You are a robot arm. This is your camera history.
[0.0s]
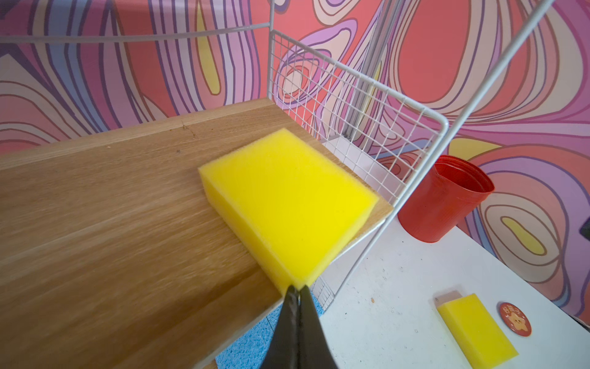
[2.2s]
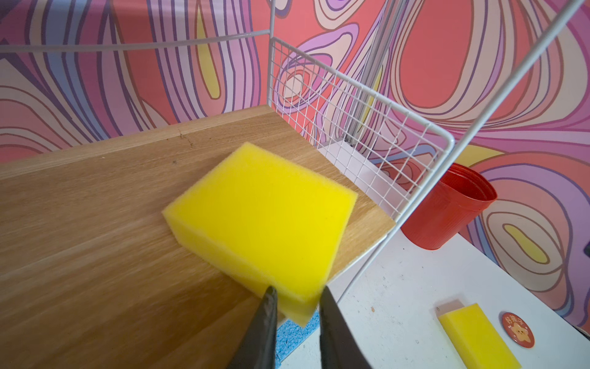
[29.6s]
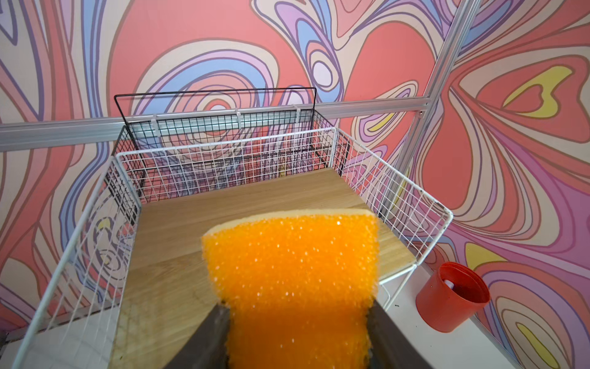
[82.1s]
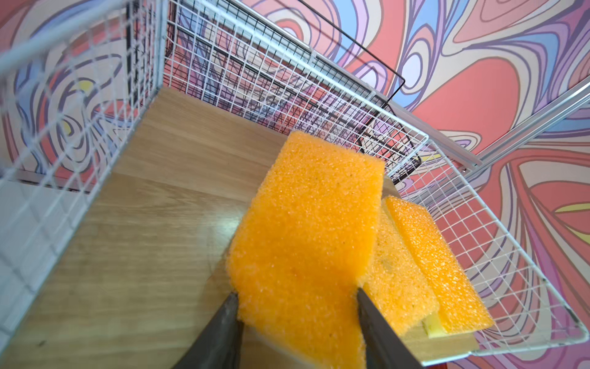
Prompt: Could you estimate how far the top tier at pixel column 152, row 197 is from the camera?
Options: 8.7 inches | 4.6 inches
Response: 4.6 inches

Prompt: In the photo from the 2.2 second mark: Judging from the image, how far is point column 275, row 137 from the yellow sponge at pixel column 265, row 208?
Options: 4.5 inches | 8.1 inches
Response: 4.5 inches

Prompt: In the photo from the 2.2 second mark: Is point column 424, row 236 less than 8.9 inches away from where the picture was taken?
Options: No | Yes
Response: No

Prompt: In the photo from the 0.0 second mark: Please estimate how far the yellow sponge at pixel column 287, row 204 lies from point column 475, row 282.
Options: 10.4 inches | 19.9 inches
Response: 19.9 inches

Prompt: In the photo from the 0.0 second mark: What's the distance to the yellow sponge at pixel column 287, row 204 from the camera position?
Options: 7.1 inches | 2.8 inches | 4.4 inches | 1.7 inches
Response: 4.4 inches

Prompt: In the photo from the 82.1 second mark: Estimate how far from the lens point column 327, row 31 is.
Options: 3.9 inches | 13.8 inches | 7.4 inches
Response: 13.8 inches

